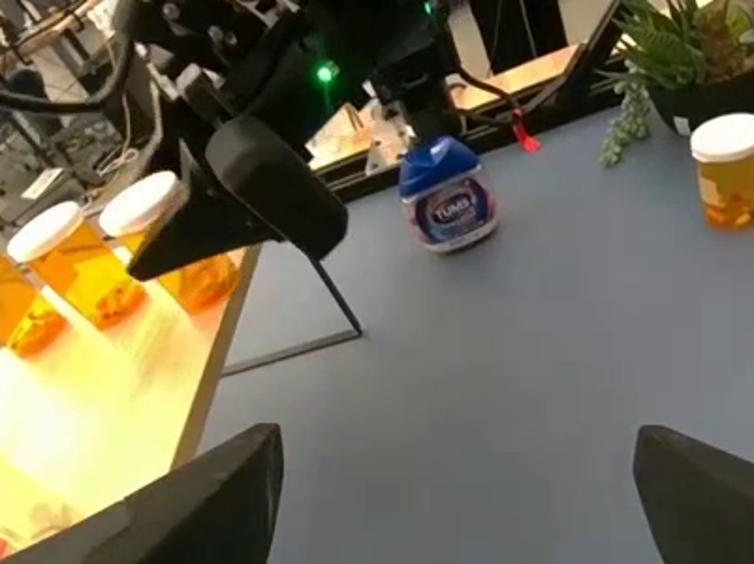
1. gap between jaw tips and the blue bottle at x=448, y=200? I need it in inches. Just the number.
16.3
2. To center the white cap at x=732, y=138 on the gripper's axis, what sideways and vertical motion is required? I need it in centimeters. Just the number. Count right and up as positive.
(20.1, 4.7)
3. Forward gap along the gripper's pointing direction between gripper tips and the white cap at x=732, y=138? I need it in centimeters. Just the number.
31.9
